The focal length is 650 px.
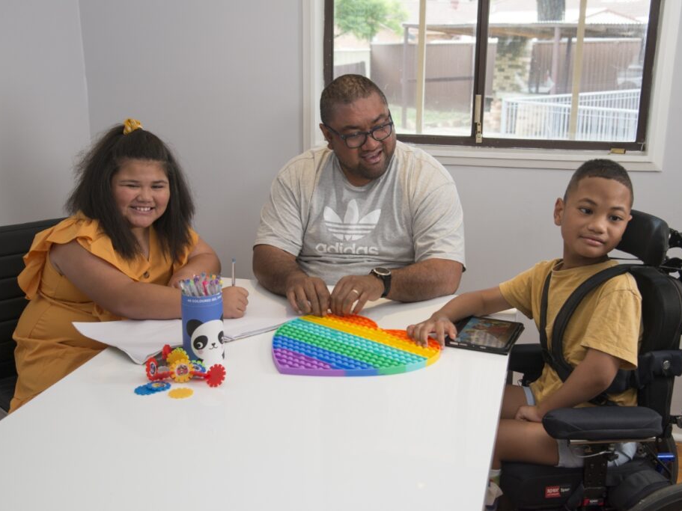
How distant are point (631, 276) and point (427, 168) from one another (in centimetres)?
77

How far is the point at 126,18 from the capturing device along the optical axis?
2759 millimetres

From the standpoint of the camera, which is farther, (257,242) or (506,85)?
(506,85)

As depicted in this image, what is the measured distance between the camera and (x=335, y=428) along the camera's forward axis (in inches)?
41.7

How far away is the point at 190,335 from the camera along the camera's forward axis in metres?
1.26

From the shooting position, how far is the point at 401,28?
8.51ft

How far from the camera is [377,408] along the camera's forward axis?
1.13 m

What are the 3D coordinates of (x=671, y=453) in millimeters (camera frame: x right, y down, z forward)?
(715, 428, 1392)

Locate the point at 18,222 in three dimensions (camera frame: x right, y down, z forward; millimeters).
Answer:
(-1219, -124, 2485)

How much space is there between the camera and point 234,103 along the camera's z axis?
2724mm

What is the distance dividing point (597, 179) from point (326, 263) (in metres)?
0.85

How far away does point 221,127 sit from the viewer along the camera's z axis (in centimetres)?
276

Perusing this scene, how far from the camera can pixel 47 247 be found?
65.8 inches

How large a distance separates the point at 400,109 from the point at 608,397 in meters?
1.58

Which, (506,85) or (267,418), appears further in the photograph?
(506,85)

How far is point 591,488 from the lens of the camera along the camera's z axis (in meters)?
1.31

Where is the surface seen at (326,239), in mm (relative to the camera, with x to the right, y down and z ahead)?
(-46, -50, 1995)

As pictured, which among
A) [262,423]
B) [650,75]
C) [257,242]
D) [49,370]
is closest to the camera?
[262,423]

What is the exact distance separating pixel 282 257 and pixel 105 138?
59 cm

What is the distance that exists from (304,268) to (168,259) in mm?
423

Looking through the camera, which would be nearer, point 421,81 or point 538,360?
point 538,360

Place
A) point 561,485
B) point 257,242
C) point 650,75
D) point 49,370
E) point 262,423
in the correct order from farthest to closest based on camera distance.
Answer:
point 650,75, point 257,242, point 49,370, point 561,485, point 262,423

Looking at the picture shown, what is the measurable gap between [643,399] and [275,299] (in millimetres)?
928
